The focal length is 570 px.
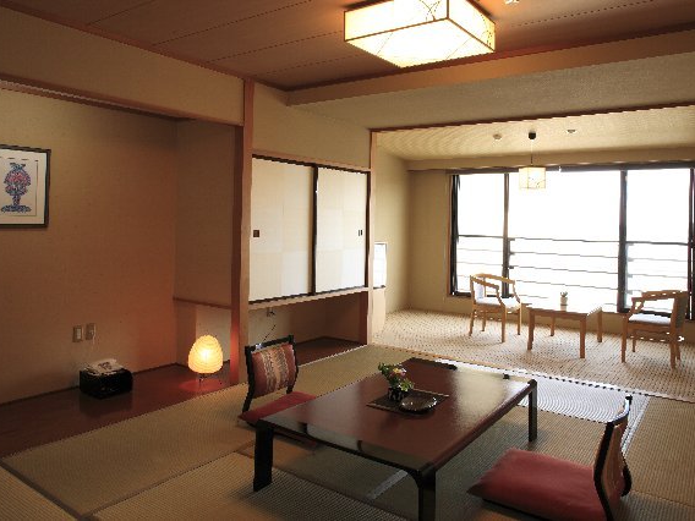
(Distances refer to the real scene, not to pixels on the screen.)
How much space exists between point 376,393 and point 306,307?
316 cm

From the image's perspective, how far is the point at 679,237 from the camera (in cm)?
724

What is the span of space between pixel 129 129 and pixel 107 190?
56 centimetres

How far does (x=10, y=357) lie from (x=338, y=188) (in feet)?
10.6

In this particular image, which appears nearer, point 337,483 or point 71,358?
point 337,483

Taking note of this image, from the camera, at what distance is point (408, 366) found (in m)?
3.98

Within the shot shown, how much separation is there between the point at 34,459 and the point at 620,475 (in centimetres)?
309

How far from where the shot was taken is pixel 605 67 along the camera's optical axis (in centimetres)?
361

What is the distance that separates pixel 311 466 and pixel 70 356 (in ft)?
8.01

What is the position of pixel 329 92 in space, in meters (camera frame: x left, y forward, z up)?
(0.15, 4.74, 1.39)

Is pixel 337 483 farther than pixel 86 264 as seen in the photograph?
No

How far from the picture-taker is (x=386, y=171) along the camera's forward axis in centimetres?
838

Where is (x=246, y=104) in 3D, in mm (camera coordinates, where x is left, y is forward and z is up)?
(815, 4612, 1258)

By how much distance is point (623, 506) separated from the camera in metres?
2.84

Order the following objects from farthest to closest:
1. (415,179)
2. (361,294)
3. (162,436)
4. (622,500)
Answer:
(415,179) → (361,294) → (162,436) → (622,500)

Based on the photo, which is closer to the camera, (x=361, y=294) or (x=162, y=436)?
(x=162, y=436)

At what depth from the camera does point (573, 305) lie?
643 centimetres

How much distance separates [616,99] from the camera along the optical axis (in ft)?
14.6

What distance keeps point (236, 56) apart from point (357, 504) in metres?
3.06

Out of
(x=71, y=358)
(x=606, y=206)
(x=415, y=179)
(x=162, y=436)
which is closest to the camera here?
(x=162, y=436)

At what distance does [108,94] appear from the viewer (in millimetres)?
3677

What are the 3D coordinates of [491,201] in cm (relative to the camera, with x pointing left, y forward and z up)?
(-214, 861, 89)

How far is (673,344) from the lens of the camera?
572 centimetres
